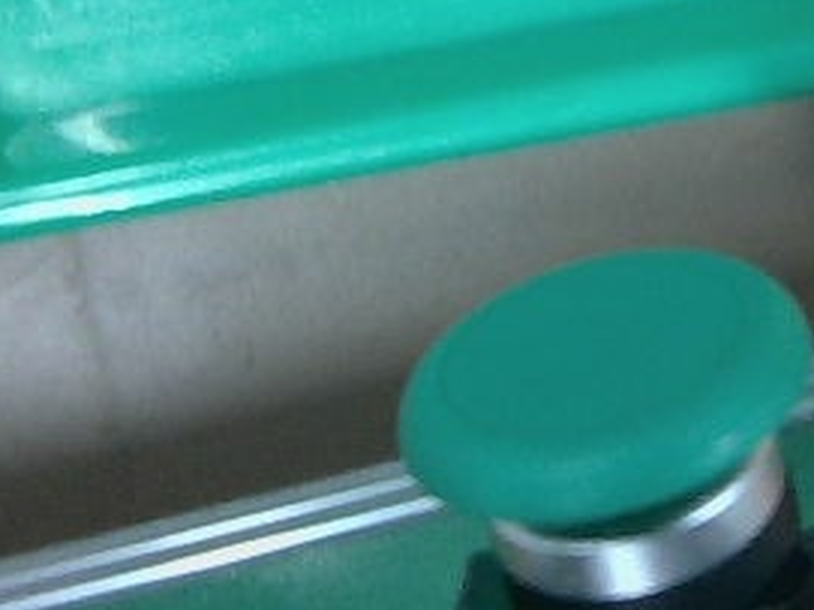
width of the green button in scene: 41 millimeters
